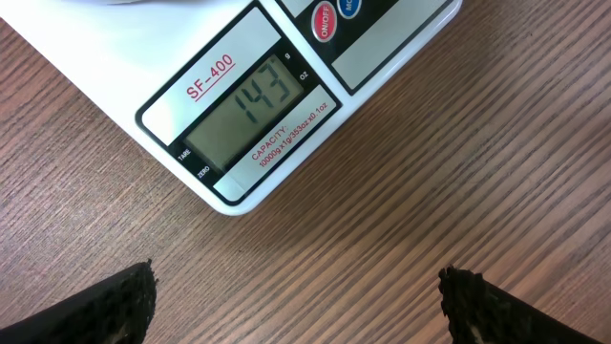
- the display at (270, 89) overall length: 50 mm
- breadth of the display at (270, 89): 19 mm
